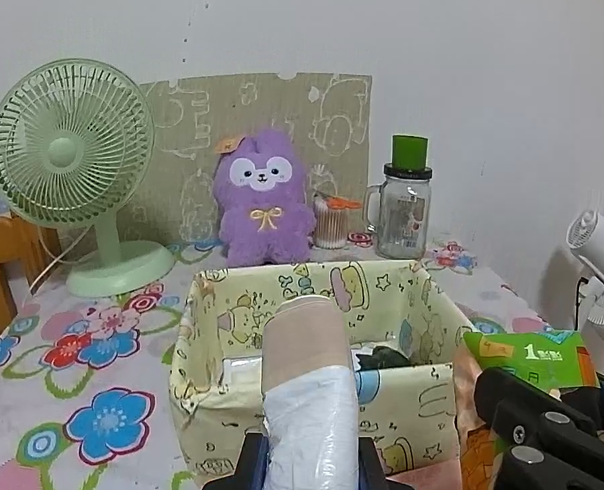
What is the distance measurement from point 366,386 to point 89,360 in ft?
1.035

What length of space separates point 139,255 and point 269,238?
20.2 cm

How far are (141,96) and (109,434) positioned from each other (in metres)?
0.368

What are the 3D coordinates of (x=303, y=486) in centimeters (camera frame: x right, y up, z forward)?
(0.0, -5.7, 8.6)

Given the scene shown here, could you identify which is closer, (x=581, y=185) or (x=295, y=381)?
(x=295, y=381)

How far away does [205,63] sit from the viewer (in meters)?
0.616

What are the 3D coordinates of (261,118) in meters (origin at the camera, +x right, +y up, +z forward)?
(-0.065, 0.212, 0.660)

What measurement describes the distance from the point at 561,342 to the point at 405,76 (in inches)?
24.89

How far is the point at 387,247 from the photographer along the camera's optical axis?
61.3cm

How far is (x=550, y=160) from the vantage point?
0.742m

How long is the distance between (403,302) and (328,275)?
75mm

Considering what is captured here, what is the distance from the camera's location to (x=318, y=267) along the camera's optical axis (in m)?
0.349

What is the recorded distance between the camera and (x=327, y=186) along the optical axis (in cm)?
71.4

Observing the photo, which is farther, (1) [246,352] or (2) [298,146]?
(2) [298,146]

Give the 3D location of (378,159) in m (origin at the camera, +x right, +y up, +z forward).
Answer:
(0.131, 0.154, 0.708)

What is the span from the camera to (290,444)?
98 mm

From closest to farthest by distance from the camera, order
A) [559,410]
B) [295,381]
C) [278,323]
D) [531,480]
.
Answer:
[531,480], [559,410], [295,381], [278,323]

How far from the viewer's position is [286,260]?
23.25 inches

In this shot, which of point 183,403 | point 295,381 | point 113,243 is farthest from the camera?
point 113,243

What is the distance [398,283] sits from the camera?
0.361 meters

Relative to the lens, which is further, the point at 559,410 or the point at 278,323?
the point at 278,323

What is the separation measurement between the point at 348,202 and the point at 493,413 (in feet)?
1.715

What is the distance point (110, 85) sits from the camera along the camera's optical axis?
41.9cm
